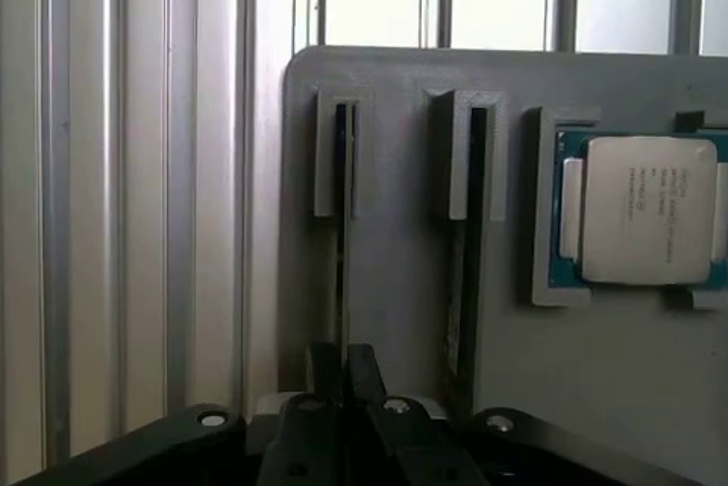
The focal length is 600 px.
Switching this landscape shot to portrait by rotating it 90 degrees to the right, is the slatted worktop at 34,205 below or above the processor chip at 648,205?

above

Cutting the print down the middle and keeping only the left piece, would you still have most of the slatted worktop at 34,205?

yes

